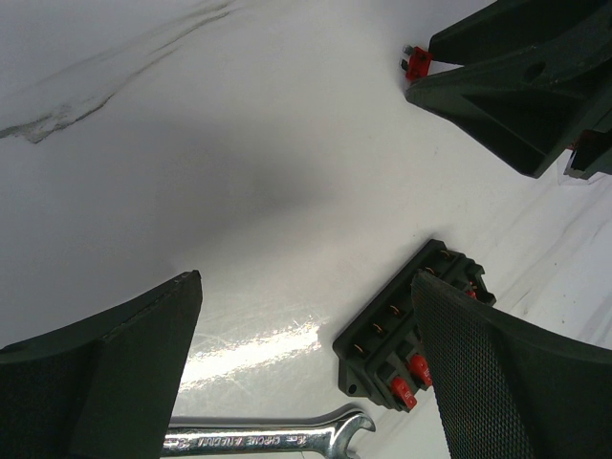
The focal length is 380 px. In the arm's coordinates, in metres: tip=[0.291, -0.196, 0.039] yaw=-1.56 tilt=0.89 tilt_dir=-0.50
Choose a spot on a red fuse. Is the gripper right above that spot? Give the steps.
Red fuse: at (400, 387)
Spot straight below the gripper: (258, 262)
Gap right in the image ≈ 0.057 m
Gap up in the image ≈ -0.062 m
Image right, in the arm's axes = (cos(yaw), sin(yaw)) = (cos(-1.56), sin(-1.56)) = (0.011, -1.000)
Image up, in the arm's axes = (-sin(yaw), cos(yaw)) = (1.000, 0.011)
Move = gap right × image right + gap up × image up = 0.057 × (0.011, -1.000) + (-0.062) × (1.000, 0.011) = (-0.061, -0.058) m
Target = tip + move = (0.291, -0.196) + (-0.061, -0.058) = (0.230, -0.254) m
Length of the move = √((-0.061)² + (-0.058)²) = 0.084 m
Lined up (within 0.02 m)? 0.084 ≥ 0.02, so no
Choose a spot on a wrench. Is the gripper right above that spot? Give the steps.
Wrench: at (328, 439)
Spot straight below the gripper: (258, 262)
Gap right in the image ≈ 0.037 m
Gap up in the image ≈ -0.101 m
Image right, in the arm's axes = (cos(yaw), sin(yaw)) = (cos(-1.56), sin(-1.56)) = (0.011, -1.000)
Image up, in the arm's axes = (-sin(yaw), cos(yaw)) = (1.000, 0.011)
Move = gap right × image right + gap up × image up = 0.037 × (0.011, -1.000) + (-0.101) × (1.000, 0.011) = (-0.101, -0.038) m
Target = tip + move = (0.291, -0.196) + (-0.101, -0.038) = (0.190, -0.234) m
Length of the move = √((-0.101)² + (-0.038)²) = 0.108 m
Lined up (within 0.02 m)? 0.108 ≥ 0.02, so no
